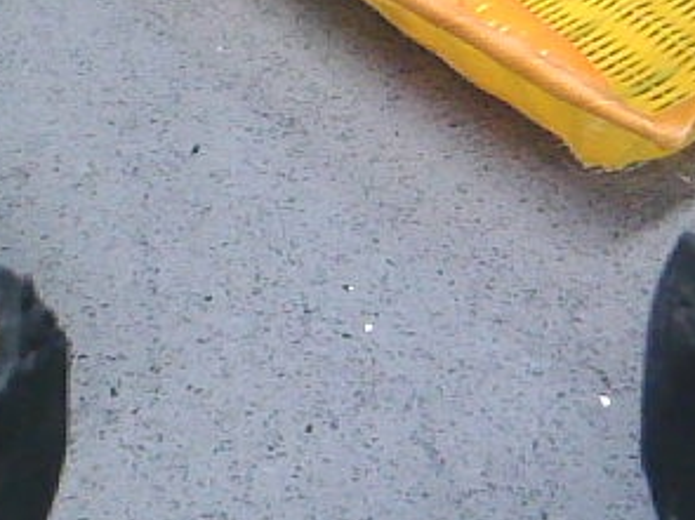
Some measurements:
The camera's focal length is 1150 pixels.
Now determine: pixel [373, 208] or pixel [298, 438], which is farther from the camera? pixel [373, 208]
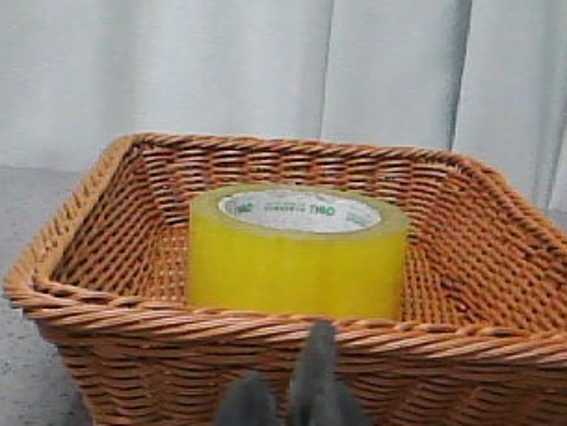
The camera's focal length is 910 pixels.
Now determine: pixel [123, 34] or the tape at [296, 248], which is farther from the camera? pixel [123, 34]
